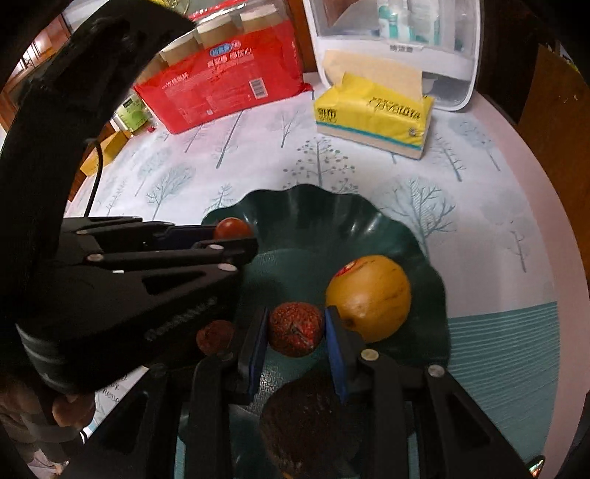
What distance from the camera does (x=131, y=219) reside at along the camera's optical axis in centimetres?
12.1

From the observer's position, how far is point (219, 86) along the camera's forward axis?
280 mm

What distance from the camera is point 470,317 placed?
135mm

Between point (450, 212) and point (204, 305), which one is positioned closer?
point (204, 305)

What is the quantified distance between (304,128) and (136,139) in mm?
492

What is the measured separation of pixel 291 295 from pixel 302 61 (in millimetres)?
481

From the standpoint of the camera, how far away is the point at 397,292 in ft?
0.361

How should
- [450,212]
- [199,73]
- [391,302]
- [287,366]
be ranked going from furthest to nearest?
[199,73] → [450,212] → [287,366] → [391,302]

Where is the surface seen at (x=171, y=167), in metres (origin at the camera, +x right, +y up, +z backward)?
(-0.200, 0.138, -0.304)

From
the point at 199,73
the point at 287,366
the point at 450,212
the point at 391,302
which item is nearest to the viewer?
the point at 391,302

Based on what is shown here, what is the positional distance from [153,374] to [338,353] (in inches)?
2.80

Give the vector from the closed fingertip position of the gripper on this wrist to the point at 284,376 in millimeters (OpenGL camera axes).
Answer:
(-9, -50, -14)

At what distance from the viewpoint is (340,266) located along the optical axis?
17.0 centimetres

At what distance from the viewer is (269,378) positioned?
0.473ft

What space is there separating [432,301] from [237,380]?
12.6 cm

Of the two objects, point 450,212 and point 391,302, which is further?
point 450,212

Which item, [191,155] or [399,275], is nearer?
[399,275]

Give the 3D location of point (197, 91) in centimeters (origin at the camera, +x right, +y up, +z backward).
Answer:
(-16.5, 27.1, -27.7)

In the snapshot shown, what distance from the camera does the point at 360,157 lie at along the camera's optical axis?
0.749 ft

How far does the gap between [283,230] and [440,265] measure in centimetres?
13.8

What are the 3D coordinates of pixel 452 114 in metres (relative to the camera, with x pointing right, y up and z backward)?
(0.248, 0.221, -0.242)

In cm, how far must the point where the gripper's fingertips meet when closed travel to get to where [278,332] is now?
2.6

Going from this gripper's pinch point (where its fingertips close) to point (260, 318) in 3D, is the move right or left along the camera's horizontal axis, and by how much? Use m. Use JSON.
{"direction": "left", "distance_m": 0.018}

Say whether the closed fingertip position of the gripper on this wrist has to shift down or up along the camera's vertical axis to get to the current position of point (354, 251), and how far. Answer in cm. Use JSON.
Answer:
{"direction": "up", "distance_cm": 3.8}

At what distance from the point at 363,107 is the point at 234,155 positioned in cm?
17.6

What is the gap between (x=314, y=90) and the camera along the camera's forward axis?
32.8cm

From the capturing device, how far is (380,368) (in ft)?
0.222
